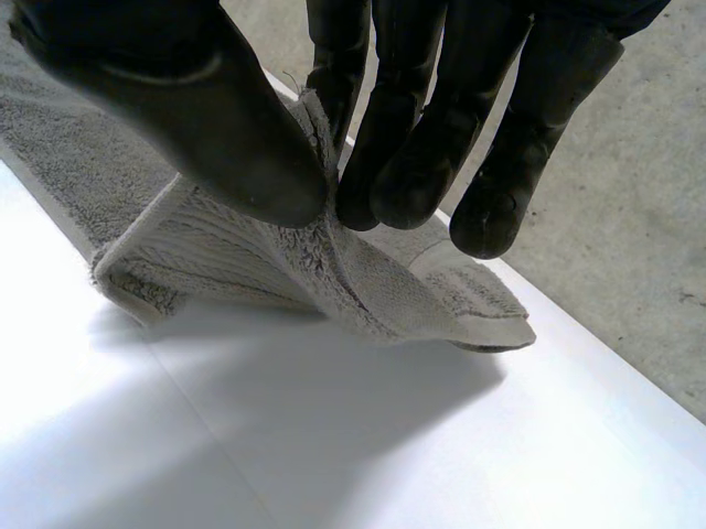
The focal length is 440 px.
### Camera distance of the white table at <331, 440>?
Around 191 millimetres.

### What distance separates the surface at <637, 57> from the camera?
Around 519 millimetres.

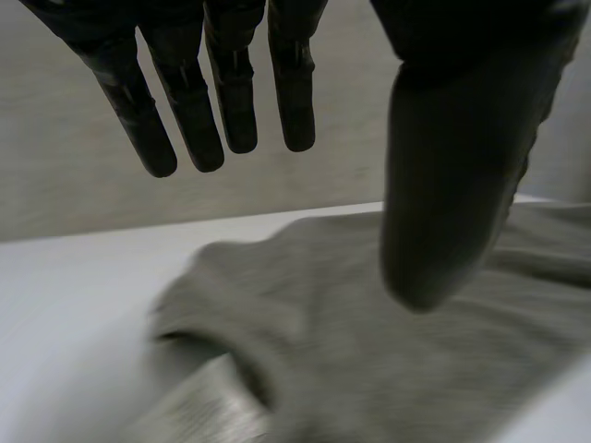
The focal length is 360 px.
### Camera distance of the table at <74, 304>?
Around 385 millimetres.

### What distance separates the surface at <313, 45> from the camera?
Around 689 millimetres.

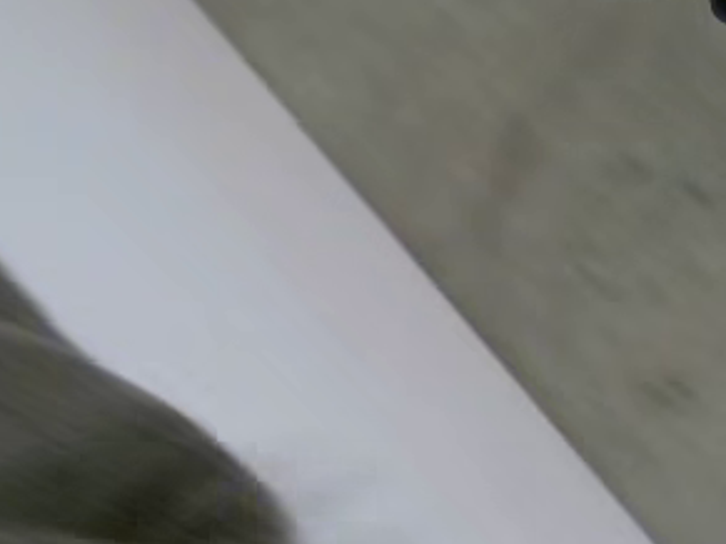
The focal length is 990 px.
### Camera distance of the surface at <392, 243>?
Around 689 millimetres.

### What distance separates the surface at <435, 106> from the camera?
Around 684 millimetres.

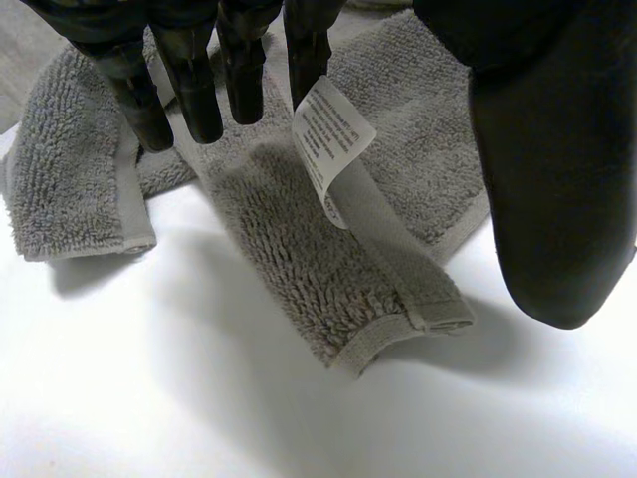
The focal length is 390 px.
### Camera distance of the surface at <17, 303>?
Around 206 millimetres.

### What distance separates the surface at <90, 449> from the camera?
Around 144 millimetres.

